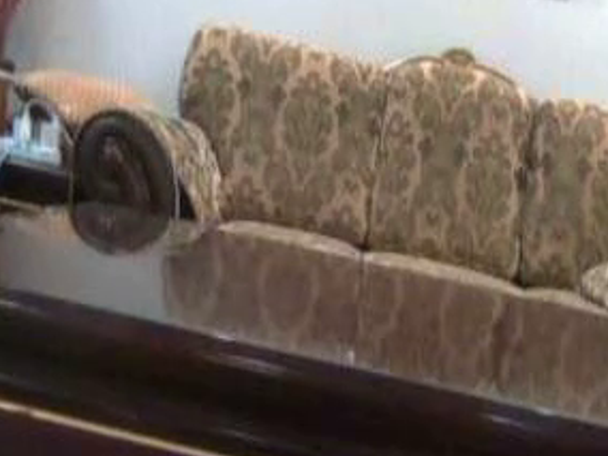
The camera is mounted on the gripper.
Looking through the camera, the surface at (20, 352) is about 78 cm away.
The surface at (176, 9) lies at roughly 286 cm from the camera.
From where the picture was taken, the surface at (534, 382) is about 84 cm away.
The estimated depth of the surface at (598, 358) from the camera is 105 cm.
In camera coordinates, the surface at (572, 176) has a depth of 246 cm.
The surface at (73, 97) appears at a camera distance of 239 cm.
